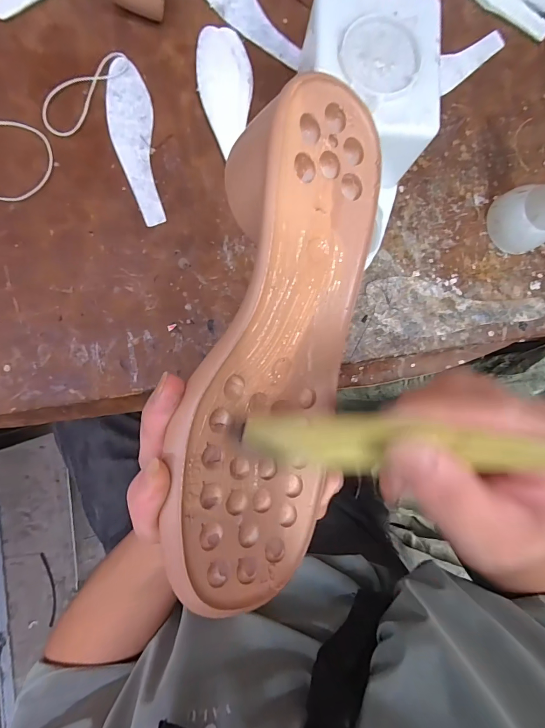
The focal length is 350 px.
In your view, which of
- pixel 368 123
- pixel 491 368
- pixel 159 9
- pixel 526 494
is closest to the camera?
pixel 526 494

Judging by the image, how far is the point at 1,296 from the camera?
1.116ft

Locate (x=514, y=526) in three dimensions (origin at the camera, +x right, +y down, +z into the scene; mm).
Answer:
(93, 62, 135)

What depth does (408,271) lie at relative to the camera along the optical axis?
1.286ft

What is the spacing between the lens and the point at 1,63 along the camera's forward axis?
1.135 ft

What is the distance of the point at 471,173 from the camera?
1.322 feet

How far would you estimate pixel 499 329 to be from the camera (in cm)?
40.4

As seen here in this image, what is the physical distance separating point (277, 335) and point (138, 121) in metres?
0.330

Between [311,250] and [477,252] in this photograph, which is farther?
[477,252]

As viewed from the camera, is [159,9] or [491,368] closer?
[159,9]

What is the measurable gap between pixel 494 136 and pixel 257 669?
0.565 m

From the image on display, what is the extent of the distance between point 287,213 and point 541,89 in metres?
0.483

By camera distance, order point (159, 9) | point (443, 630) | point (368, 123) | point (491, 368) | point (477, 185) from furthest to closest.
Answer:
point (491, 368), point (477, 185), point (159, 9), point (443, 630), point (368, 123)

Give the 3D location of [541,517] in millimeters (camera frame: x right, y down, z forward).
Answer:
(104, 59, 136)

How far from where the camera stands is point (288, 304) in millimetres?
168

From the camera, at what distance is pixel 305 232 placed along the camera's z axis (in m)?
0.162

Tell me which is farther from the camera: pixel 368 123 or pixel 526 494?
pixel 368 123

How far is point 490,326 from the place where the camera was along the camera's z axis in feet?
1.316

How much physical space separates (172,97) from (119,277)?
0.641ft

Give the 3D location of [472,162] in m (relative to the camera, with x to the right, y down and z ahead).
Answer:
(0.229, -0.230, 0.404)

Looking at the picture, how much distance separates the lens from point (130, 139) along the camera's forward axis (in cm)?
35.7

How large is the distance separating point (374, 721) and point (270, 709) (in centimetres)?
6.1

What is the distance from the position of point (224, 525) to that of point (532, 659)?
0.221 meters
